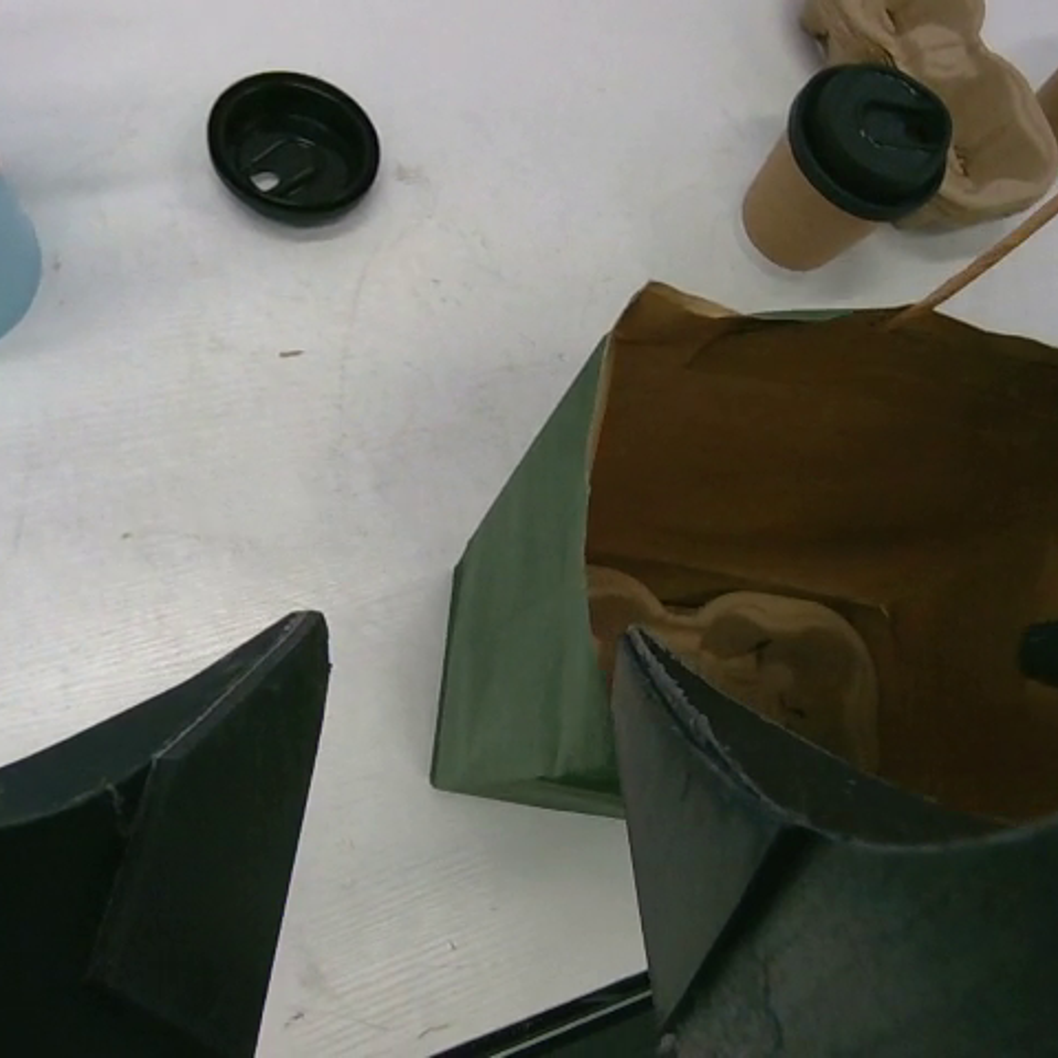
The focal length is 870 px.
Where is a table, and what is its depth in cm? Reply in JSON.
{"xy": [236, 486], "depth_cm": 43.0}
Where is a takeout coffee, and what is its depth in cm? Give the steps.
Location: (849, 188)
Edges: (782, 139), (918, 207)
Size in pixels = √((918 − 782)² + (207 − 139)²) = 152 px
True size ≈ 7.8 cm
Distance = focal length × true size / size in pixels = 870 × 7.8 / 152 = 44.6 cm
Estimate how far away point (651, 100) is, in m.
0.54
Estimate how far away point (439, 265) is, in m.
0.48
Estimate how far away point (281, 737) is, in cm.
12.2
